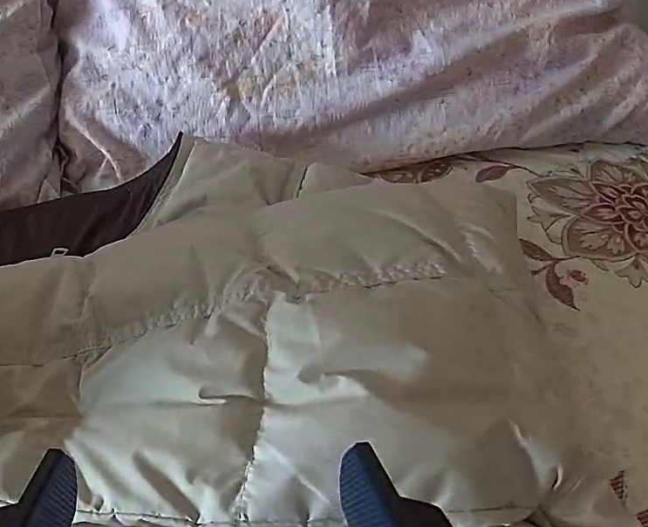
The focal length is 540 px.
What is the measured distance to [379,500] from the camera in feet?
0.311

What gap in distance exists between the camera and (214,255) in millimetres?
248

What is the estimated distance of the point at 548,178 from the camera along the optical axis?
1.310ft

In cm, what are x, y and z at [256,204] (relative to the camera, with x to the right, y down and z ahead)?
(-4.0, -3.6, 32.6)

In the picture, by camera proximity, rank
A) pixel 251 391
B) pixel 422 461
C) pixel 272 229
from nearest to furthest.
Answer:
pixel 422 461, pixel 251 391, pixel 272 229

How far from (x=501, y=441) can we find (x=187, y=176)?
253 millimetres

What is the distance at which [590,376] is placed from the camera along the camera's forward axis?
257 millimetres

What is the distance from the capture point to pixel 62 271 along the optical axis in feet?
0.857

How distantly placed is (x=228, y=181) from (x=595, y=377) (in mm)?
245

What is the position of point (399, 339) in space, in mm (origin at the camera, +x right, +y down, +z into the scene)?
(27, 27, 190)

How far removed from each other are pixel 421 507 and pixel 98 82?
1.319 ft

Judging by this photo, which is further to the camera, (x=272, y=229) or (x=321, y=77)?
(x=321, y=77)

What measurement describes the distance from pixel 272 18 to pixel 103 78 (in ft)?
0.466

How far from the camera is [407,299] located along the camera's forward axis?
20.7 cm

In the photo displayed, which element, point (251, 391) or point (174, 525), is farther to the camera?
point (251, 391)

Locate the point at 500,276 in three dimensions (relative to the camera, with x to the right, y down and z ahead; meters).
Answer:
(0.079, 0.004, 0.230)

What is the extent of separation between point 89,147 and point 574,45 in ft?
1.330

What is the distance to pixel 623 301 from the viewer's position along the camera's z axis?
0.298 m

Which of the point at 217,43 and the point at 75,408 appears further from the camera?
the point at 217,43

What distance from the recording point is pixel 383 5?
359 mm

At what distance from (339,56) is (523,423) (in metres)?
0.293

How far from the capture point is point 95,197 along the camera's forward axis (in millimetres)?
362

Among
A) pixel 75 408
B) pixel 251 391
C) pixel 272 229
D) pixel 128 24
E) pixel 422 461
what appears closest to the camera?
pixel 422 461
